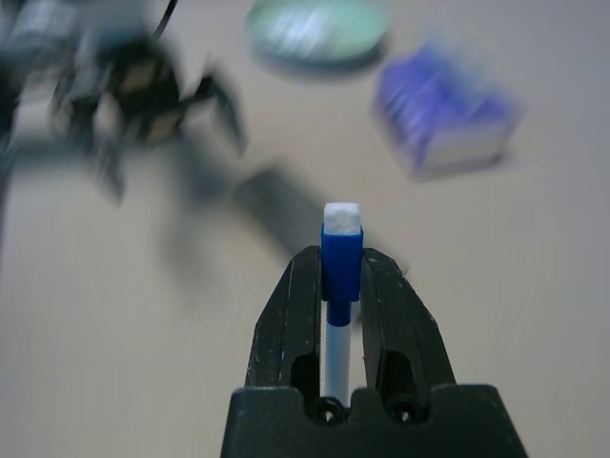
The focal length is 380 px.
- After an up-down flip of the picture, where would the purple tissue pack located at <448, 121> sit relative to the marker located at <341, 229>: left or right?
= right
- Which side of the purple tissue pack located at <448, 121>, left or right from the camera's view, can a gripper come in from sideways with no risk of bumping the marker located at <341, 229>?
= right
